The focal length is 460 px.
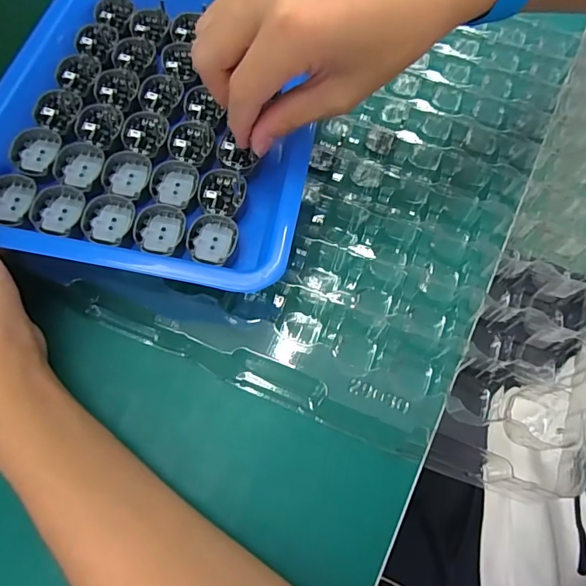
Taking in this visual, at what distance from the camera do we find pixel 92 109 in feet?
0.85

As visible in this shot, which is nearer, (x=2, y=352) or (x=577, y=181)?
(x=2, y=352)

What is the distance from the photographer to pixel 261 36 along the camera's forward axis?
180mm

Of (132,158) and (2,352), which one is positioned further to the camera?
(132,158)

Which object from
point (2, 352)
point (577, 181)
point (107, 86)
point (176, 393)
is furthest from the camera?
point (577, 181)

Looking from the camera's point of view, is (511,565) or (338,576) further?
(511,565)

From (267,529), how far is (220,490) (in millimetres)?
29

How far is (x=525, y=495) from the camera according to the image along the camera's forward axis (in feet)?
1.13

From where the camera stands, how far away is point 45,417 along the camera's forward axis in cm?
19.2

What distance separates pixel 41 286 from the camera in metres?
0.24

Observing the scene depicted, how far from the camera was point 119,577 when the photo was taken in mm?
163

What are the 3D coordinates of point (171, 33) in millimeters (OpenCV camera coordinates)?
(-79, -168, 291)

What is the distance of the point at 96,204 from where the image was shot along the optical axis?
0.24m

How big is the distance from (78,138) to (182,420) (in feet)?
0.54

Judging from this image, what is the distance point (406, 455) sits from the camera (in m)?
0.23

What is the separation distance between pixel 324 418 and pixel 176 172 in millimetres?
155

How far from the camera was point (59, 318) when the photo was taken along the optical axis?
9.70 inches

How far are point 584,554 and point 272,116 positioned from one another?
0.34 meters

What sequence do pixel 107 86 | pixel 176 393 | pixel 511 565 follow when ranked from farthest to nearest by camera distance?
pixel 511 565 > pixel 107 86 > pixel 176 393

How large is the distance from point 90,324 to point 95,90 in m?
0.14

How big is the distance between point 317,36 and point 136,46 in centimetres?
16.4

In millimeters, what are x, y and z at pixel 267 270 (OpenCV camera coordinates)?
(-12, -11, 218)

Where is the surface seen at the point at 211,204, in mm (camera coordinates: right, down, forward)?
(-44, -47, 243)
